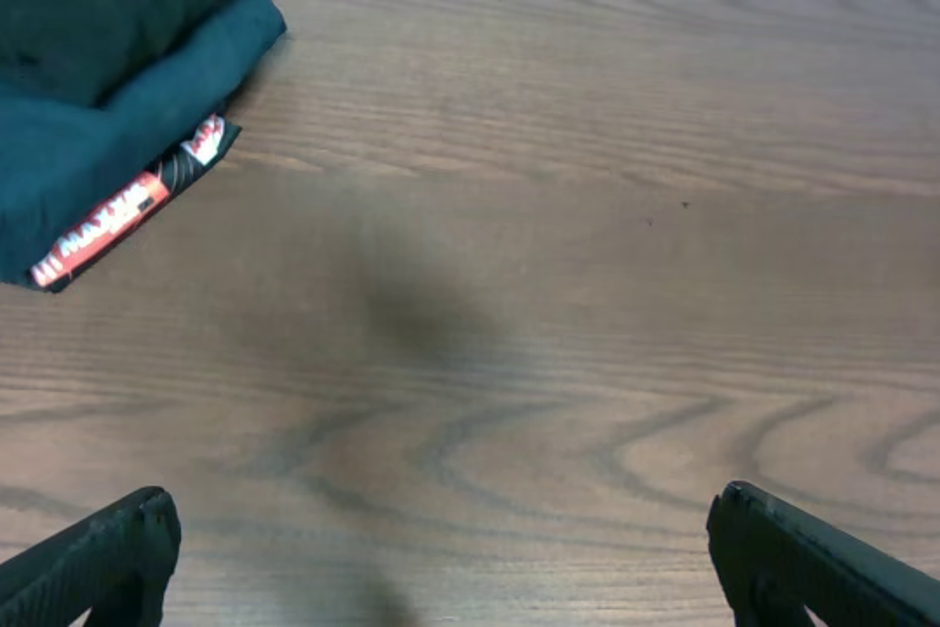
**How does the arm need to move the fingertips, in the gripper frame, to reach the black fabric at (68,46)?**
208 millimeters left, 69 millimeters up and 269 millimeters forward

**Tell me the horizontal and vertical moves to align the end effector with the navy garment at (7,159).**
234 millimeters left and 15 millimeters up

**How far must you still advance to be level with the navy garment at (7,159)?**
About 232 millimeters

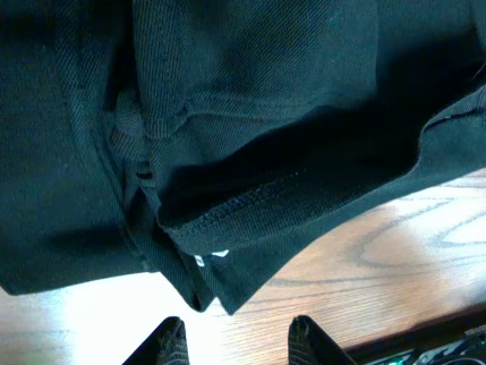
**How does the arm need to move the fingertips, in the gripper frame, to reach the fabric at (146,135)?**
33 millimeters left, 35 millimeters up and 62 millimeters forward

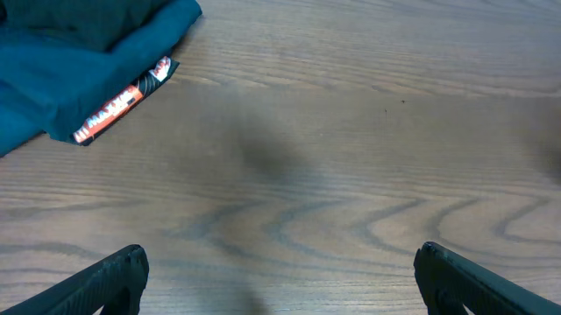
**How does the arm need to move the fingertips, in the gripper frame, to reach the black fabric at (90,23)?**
209 millimeters left, 69 millimeters up and 267 millimeters forward

